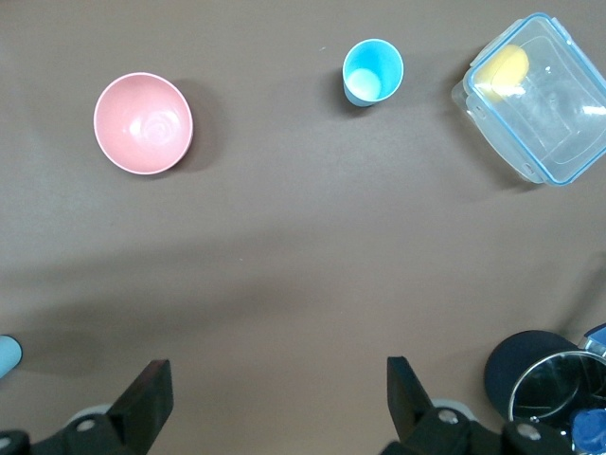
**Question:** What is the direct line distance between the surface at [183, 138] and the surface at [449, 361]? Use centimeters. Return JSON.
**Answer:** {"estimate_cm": 53.7}

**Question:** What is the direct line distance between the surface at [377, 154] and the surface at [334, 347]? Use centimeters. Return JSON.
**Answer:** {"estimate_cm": 30.9}

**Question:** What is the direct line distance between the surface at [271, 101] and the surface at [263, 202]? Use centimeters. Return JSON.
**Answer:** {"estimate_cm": 14.9}

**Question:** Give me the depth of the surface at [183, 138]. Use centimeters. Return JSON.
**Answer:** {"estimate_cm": 52.3}

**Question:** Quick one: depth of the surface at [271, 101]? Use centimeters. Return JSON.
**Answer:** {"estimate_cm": 54.1}

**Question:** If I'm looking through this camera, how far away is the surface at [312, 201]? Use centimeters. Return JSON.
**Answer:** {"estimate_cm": 55.8}

